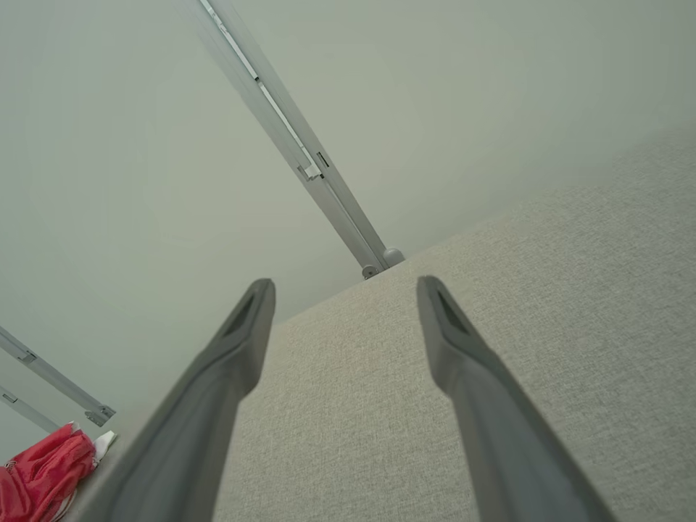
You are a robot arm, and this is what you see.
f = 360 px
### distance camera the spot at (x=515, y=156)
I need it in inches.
About 27 inches

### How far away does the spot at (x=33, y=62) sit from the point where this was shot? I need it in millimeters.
About 619 millimeters

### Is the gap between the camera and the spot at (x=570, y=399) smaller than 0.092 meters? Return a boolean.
False

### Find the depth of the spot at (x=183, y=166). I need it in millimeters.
About 710 millimeters

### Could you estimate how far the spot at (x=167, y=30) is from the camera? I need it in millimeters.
About 595 millimeters

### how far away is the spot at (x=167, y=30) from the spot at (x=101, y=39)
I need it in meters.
About 0.13 meters

